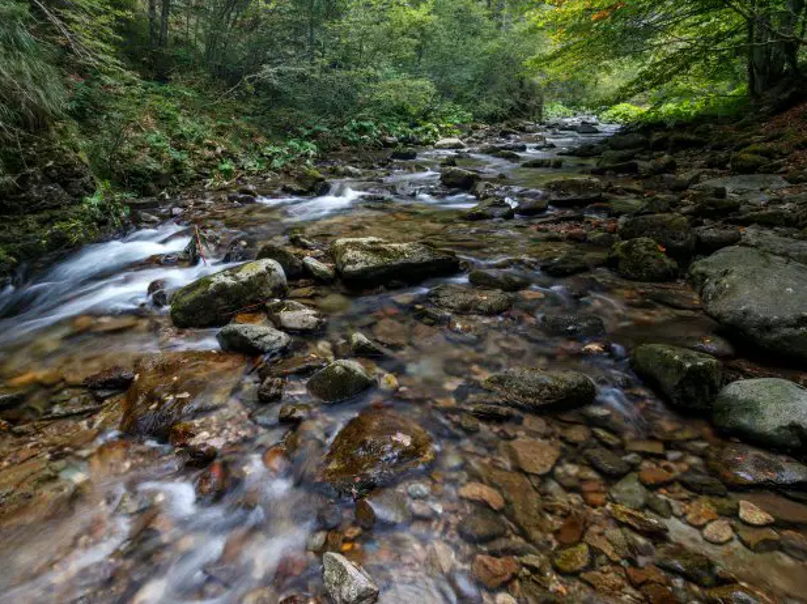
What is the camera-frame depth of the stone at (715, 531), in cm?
182.1
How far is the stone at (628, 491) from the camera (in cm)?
207.2
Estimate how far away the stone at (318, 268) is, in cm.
464.5
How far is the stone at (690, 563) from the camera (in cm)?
170.8
